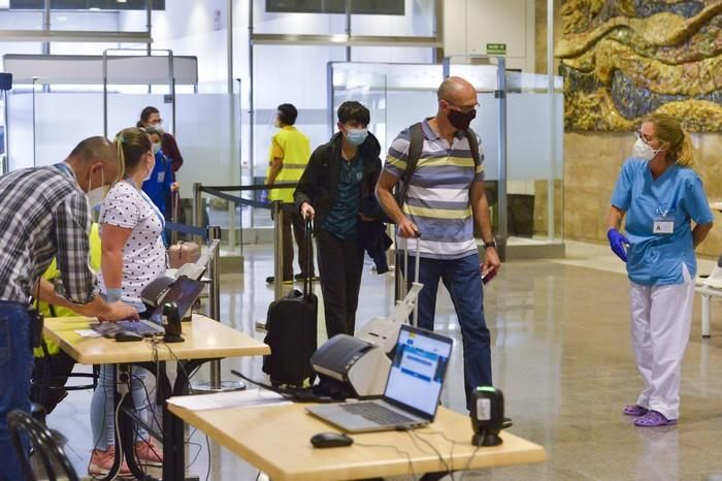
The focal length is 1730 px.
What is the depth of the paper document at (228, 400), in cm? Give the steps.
Endpoints: (170, 404), (281, 395)
Real size ≈ 33.1 cm
Apparent size = √((281 − 170)² + (404 − 395)²) = 111 px
Depth = focal length × real size ÷ apparent size = 1730 × 33.1 ÷ 111 = 515.9 cm
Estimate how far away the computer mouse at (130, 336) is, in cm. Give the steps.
Endpoints: (114, 337), (143, 337)
Real size ≈ 10.7 cm
Apparent size = 143 − 114 = 29 px
Depth = focal length × real size ÷ apparent size = 1730 × 10.7 ÷ 29 = 638.3 cm
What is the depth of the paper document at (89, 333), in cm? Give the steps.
Endpoints: (76, 333), (99, 333)
Real size ≈ 8.7 cm
Apparent size = 99 − 76 = 23 px
Depth = focal length × real size ÷ apparent size = 1730 × 8.7 ÷ 23 = 654.4 cm
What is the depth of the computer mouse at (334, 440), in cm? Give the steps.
Endpoints: (310, 440), (353, 440)
Real size ≈ 10.9 cm
Apparent size = 353 − 310 = 43 px
Depth = focal length × real size ÷ apparent size = 1730 × 10.9 ÷ 43 = 438.5 cm
